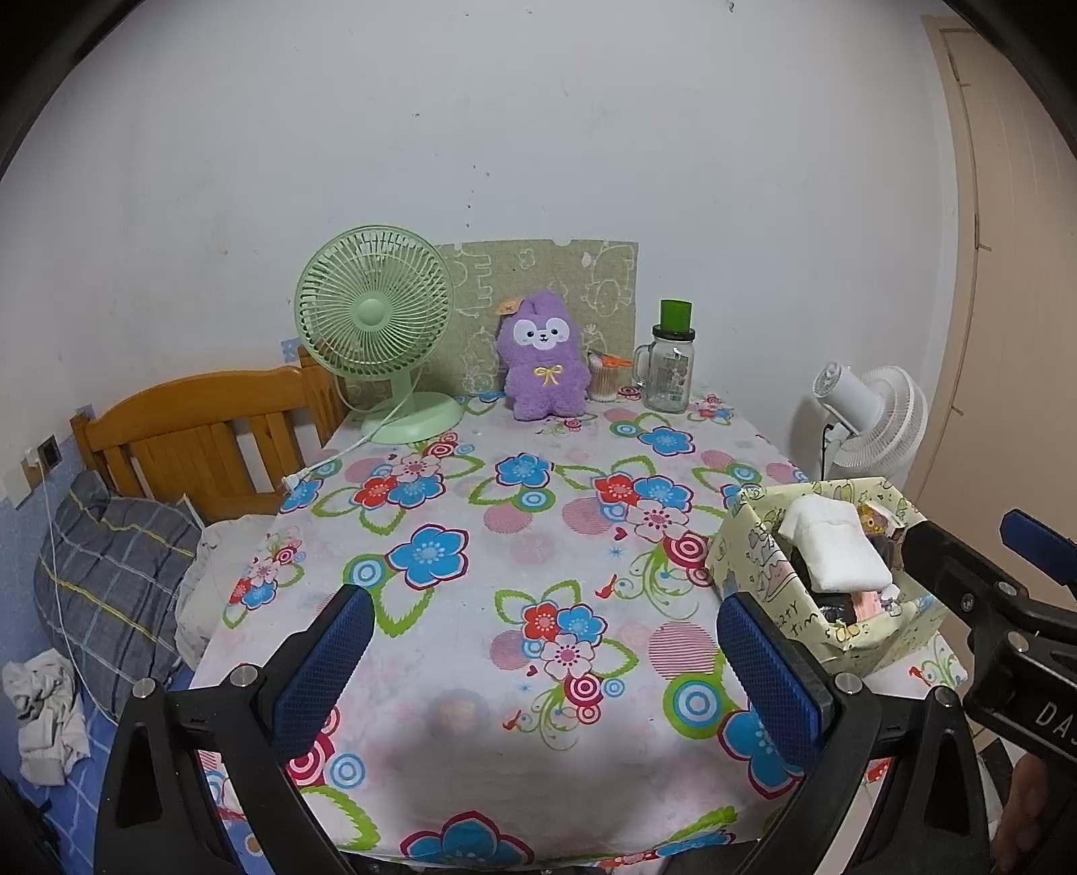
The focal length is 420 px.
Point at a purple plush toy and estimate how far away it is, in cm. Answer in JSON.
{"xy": [547, 377], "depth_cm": 63.7}
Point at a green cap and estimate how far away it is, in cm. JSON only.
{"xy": [674, 314], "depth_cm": 60.7}
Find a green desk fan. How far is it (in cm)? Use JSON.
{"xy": [375, 290], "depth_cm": 45.6}
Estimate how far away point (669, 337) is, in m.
0.622
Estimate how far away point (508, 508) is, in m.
0.463
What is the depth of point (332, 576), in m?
0.367
